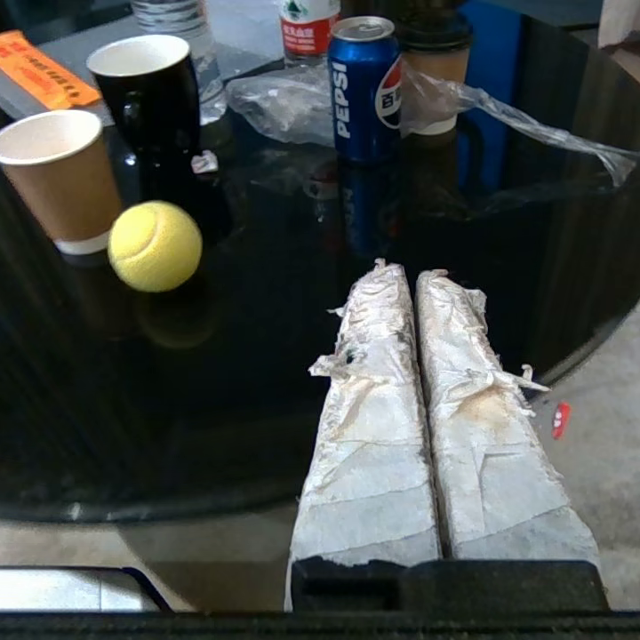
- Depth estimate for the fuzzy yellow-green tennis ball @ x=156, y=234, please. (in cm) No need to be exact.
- Around 40 cm.
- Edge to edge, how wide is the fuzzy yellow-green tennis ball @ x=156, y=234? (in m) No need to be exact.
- I'd put it at 0.06 m.
